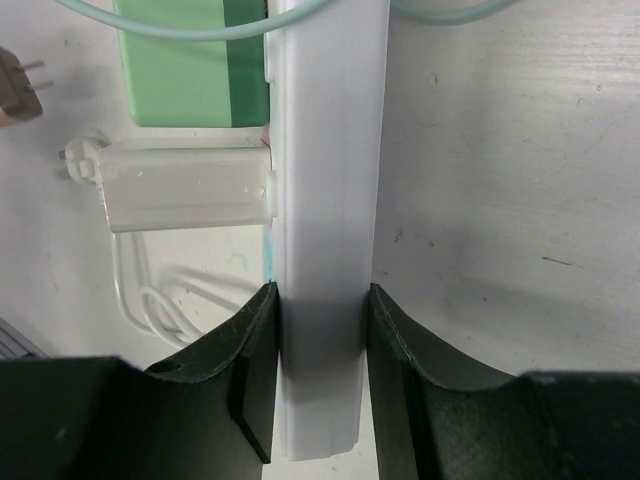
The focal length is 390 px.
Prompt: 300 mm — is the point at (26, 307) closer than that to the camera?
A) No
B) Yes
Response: A

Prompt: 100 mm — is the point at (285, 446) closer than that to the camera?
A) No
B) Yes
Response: A

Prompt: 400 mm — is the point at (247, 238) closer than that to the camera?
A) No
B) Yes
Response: B

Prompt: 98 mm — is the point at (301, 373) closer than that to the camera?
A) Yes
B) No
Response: B

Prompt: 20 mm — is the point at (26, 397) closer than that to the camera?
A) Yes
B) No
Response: B

